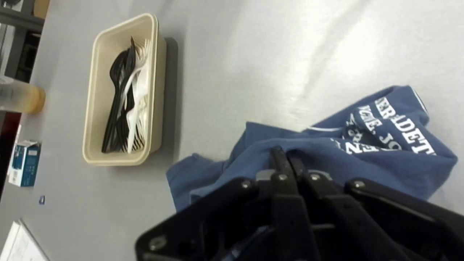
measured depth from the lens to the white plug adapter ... No white plug adapter in this image.
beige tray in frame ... YES.
